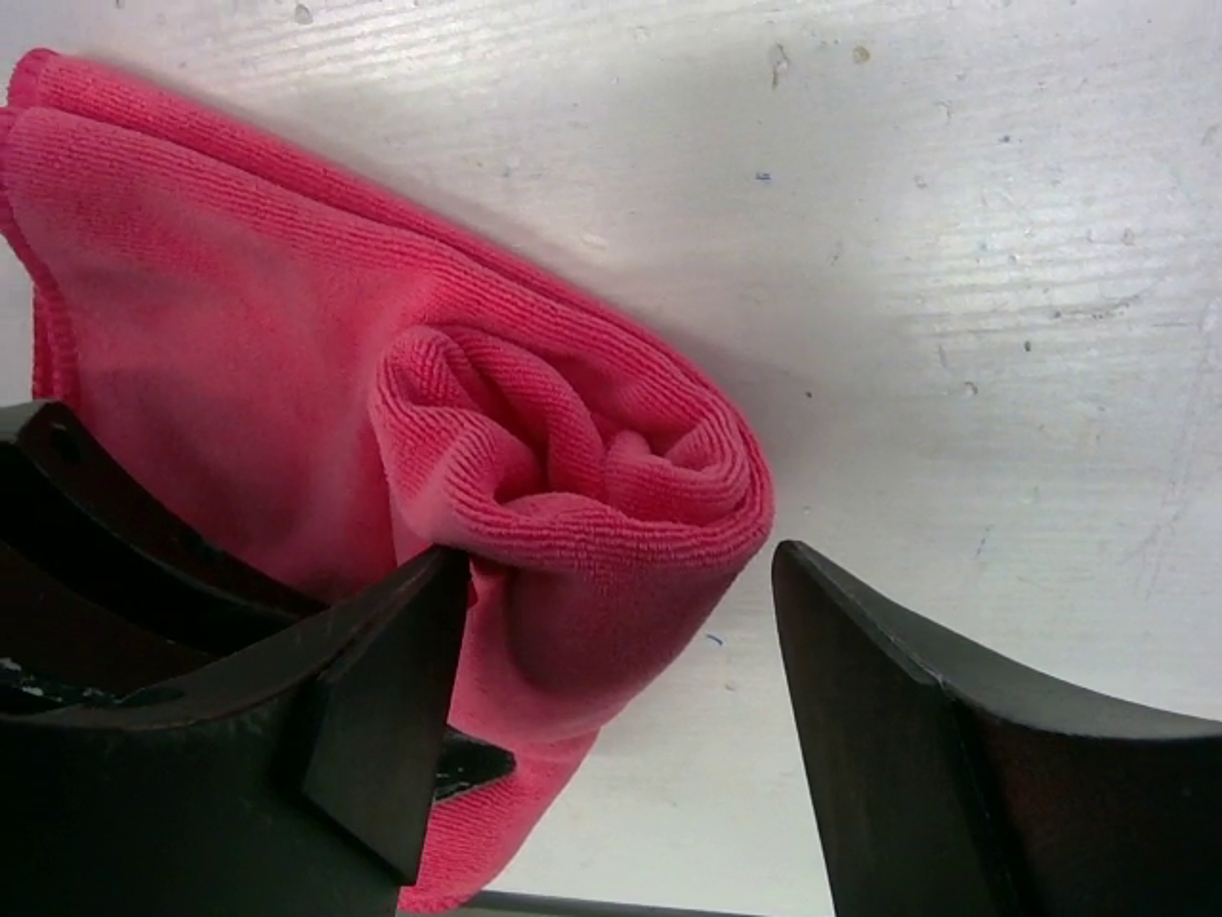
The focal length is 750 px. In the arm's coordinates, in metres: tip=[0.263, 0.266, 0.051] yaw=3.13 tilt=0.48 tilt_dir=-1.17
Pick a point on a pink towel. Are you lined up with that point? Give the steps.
Pink towel: at (337, 381)
Going straight down, the gripper lands at: (619, 560)
Gap right in the image ≈ -0.076 m
Gap up in the image ≈ 0.021 m
Image right, in the arm's axes = (cos(yaw), sin(yaw)) = (cos(3.13), sin(3.13)) = (-1.000, 0.012)
Image up, in the arm's axes = (-sin(yaw), cos(yaw)) = (-0.012, -1.000)
Move = gap right × image right + gap up × image up = -0.076 × (-1.000, 0.012) + 0.021 × (-0.012, -1.000) = (0.076, -0.022) m
Goal = tip + move = (0.263, 0.266) + (0.076, -0.022) = (0.339, 0.244) m
Length of the move = √(0.076² + (-0.022)²) = 0.079 m
Lined up (within 0.02 m)? 0.079 ≥ 0.02, so no
